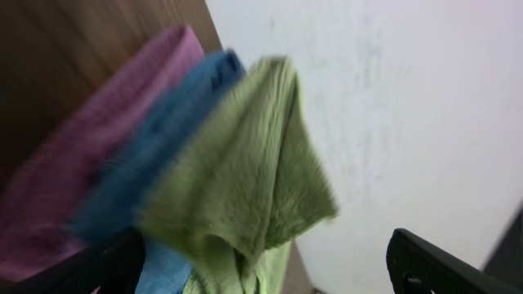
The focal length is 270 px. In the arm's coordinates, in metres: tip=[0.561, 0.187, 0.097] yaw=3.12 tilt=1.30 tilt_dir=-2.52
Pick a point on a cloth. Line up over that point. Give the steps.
Cloth: at (55, 175)
Where the gripper would land: (92, 227)
Offset right in the image ~ -0.009 m
Offset up in the image ~ 0.023 m
Image right, in the arm's axes = (cos(yaw), sin(yaw)) = (cos(3.12), sin(3.12)) = (-1.000, 0.022)
Image up, in the arm's axes = (-sin(yaw), cos(yaw)) = (-0.022, -1.000)
Move = offset right * image right + offset up * image up = -0.009 * (-1.000, 0.022) + 0.023 * (-0.022, -1.000) = (0.008, -0.023) m
New position = tip + move = (0.561, 0.187) + (0.008, -0.023) = (0.569, 0.164) m
Length of the move = sqrt(0.008**2 + (-0.023)**2) = 0.024 m
Already lined up (within 0.02 m)? 0.024 >= 0.02, so no
